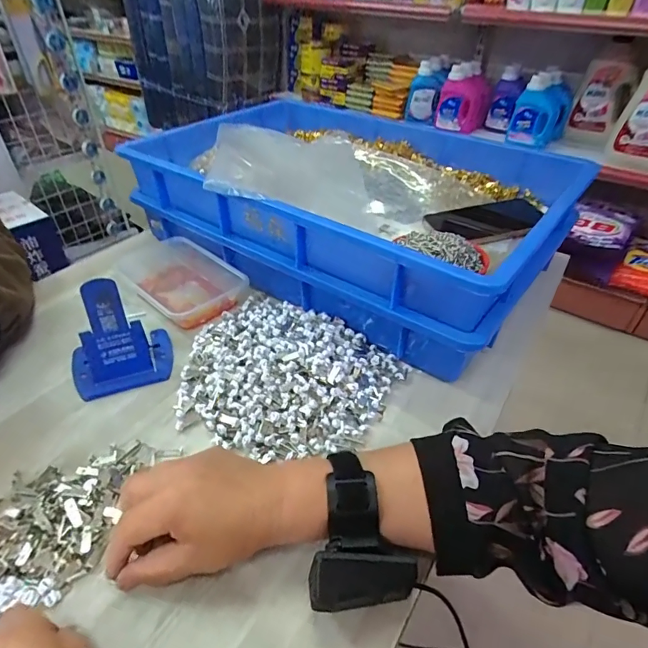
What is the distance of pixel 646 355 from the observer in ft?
4.795

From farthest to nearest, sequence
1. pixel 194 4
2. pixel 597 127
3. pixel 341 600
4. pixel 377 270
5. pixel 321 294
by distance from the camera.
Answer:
pixel 194 4 > pixel 597 127 > pixel 321 294 > pixel 377 270 > pixel 341 600

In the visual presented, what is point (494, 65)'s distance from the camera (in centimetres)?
146.2

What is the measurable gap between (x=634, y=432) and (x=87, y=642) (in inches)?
62.12

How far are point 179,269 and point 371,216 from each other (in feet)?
0.880

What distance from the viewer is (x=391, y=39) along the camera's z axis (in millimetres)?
1673

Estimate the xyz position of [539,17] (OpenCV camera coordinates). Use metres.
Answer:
(0.524, -0.745, 1.087)

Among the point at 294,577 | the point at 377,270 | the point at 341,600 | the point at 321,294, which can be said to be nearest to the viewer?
the point at 341,600

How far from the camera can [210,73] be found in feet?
6.918

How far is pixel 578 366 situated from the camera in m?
1.483

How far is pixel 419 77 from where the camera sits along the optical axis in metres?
1.586

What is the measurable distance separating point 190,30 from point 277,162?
181.6 cm

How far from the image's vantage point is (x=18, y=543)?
32.1 cm

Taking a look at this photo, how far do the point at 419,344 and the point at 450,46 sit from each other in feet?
4.761

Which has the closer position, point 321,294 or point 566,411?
point 321,294

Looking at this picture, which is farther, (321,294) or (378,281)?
(321,294)

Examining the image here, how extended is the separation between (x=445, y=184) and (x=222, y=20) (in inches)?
71.88

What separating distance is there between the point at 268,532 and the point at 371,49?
6.586 ft

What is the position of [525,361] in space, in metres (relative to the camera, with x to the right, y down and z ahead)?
(0.688, 0.127, 1.504)

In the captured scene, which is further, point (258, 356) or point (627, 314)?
point (627, 314)

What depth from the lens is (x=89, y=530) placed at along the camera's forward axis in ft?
1.090

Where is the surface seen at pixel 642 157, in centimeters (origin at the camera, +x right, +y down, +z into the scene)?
(87.3, -45.6, 121.9)

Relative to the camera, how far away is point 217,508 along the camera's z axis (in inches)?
11.51
